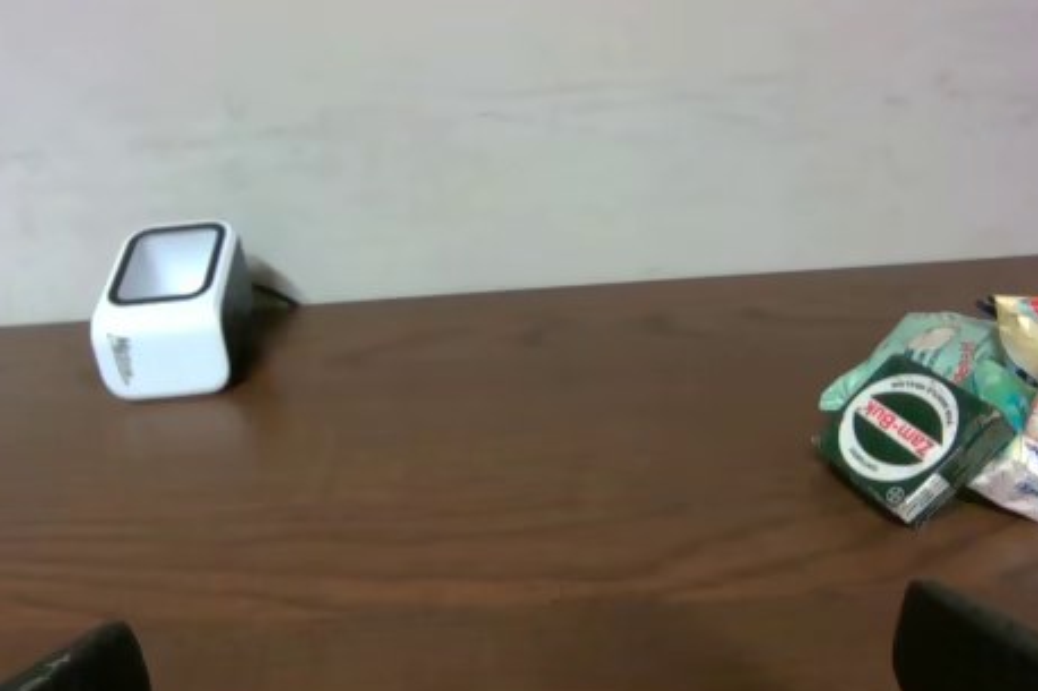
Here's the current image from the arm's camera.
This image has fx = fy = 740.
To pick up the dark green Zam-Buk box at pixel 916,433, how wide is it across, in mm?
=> ~63 millimetres
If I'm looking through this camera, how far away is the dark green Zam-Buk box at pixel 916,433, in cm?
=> ~34 centimetres
